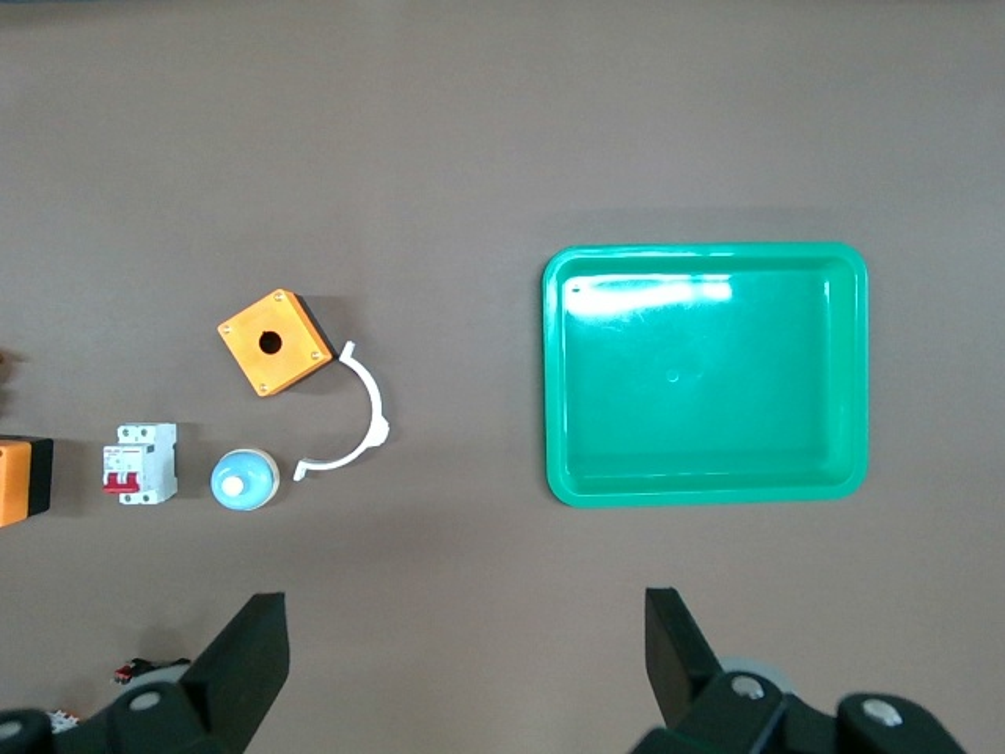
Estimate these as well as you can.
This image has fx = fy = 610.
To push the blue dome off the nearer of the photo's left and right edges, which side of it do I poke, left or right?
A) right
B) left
A
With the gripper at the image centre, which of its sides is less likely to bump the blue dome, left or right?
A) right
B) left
A
